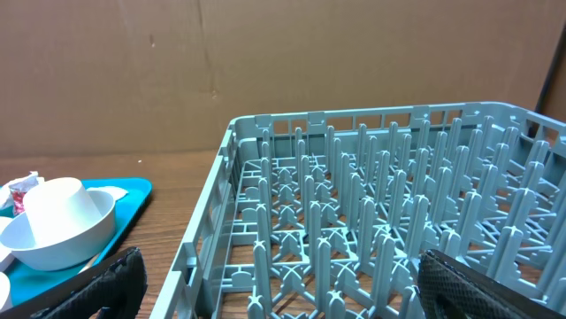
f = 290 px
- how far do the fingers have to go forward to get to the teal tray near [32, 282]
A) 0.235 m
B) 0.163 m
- B
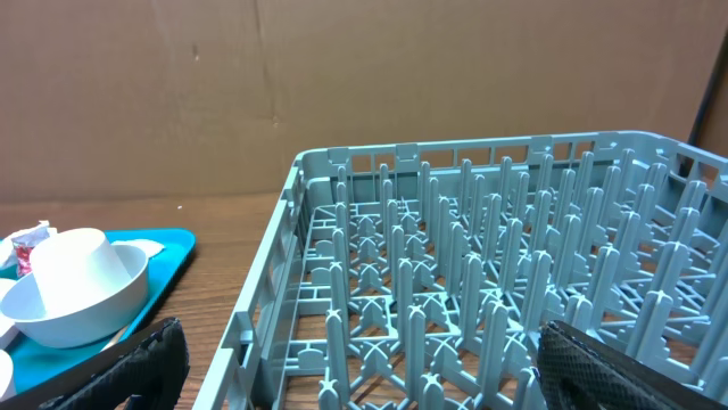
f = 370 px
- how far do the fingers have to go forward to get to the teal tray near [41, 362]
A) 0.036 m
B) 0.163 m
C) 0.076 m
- B
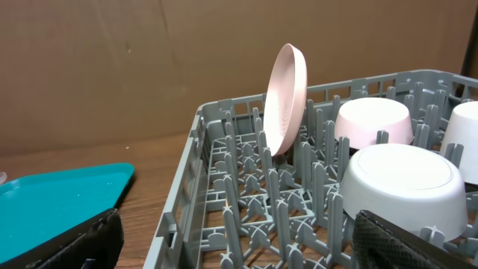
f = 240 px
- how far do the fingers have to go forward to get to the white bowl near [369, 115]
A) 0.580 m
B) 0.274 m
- B
